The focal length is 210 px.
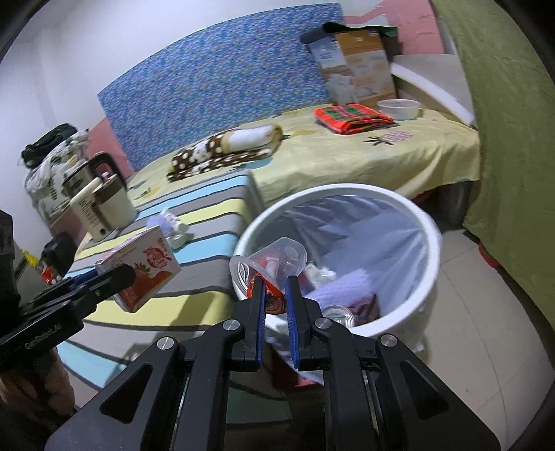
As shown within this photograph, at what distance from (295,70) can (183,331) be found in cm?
155.3

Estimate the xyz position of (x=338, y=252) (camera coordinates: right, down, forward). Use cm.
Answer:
(12.0, 3.8, 36.3)

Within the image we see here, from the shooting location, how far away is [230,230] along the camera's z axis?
0.325m

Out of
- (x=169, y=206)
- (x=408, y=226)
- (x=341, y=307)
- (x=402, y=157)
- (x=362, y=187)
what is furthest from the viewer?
(x=402, y=157)

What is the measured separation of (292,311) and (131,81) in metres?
1.824

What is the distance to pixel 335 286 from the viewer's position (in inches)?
10.04

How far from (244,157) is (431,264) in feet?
2.415

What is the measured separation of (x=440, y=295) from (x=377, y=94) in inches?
41.61

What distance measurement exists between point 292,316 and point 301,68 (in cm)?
156.8

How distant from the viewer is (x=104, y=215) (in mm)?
422

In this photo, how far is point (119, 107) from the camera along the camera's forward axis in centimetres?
114.7

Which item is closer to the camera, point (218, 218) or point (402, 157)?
point (218, 218)

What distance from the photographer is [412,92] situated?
2.596 feet

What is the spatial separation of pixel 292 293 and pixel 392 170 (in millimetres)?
613

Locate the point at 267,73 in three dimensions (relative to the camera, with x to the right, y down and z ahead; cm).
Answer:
(-2.0, -105.7, 116.3)

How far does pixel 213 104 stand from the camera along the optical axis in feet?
4.160

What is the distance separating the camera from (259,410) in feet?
0.727

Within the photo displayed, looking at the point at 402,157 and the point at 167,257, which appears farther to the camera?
the point at 402,157

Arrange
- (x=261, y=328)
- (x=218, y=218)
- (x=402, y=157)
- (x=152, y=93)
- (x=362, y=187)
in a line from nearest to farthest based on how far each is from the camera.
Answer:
(x=261, y=328) → (x=362, y=187) → (x=218, y=218) → (x=402, y=157) → (x=152, y=93)

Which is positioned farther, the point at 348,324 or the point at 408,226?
the point at 408,226

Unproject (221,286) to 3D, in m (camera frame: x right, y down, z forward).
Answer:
(-0.058, 0.066, 0.244)

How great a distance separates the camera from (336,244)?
0.363 metres

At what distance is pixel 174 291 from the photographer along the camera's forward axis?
9.92 inches
